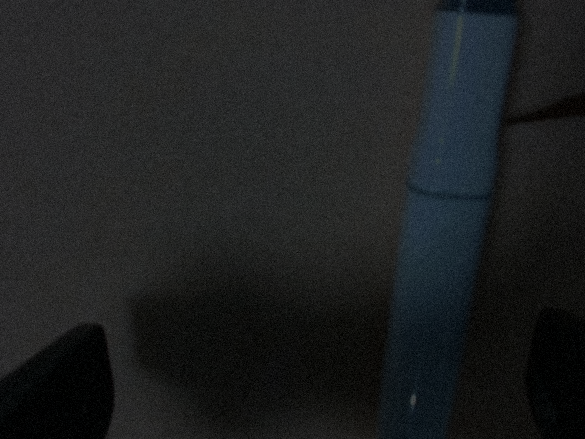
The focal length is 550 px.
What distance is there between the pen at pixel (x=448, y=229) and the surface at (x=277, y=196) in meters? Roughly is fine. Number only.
0.04
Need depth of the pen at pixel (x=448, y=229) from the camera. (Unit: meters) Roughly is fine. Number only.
0.11
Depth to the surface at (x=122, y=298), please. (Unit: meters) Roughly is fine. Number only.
0.14
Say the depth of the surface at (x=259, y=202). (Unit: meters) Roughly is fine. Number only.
0.12
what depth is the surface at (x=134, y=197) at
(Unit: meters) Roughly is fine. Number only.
0.13
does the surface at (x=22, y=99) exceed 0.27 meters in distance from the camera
No
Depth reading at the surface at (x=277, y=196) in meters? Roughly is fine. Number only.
0.12
